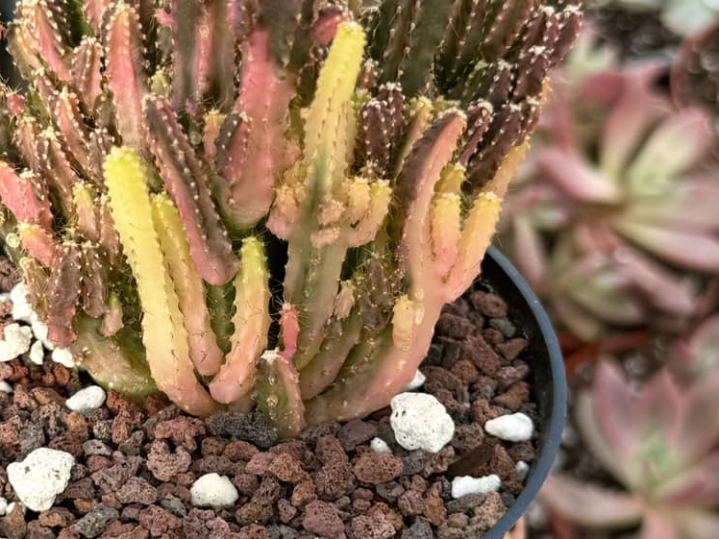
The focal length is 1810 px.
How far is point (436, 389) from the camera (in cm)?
28.5
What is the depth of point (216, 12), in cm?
24.4
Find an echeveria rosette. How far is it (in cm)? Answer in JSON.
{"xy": [622, 203], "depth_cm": 43.2}
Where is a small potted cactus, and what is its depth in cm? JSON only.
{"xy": [235, 257], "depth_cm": 25.6}
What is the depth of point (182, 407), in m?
0.28
